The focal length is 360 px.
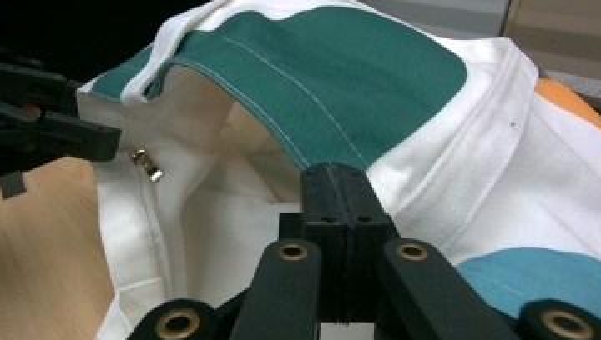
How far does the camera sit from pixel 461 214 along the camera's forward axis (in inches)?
4.86

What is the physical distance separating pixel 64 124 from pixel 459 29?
150.4 cm

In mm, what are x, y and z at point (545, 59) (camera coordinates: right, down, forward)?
(870, -395, 1281)

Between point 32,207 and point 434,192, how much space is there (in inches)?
15.11

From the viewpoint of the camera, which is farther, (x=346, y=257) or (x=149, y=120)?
(x=149, y=120)

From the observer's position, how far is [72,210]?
0.34 metres

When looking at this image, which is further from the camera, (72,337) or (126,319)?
(72,337)

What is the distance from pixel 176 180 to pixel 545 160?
21.2 centimetres

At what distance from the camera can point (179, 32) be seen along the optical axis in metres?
0.19

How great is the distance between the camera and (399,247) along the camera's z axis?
7.3 cm

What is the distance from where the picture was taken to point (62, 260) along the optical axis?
0.29m

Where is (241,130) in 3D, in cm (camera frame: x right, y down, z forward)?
(-5.0, -3.3, 30.6)

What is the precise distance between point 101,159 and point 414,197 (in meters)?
0.19

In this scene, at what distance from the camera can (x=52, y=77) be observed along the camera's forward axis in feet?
0.79

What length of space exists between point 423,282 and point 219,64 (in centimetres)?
13.6

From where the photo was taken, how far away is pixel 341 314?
0.265ft

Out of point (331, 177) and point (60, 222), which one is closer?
point (331, 177)

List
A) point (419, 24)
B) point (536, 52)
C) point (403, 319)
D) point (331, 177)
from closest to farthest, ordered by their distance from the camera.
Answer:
point (403, 319) < point (331, 177) < point (536, 52) < point (419, 24)

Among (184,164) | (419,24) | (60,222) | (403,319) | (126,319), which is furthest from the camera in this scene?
(419,24)

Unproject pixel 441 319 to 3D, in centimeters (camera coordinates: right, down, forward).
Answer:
(2.1, 2.2, 5.4)

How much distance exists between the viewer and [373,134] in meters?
0.14

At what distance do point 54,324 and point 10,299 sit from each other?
49 millimetres

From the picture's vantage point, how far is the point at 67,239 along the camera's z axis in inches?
12.32
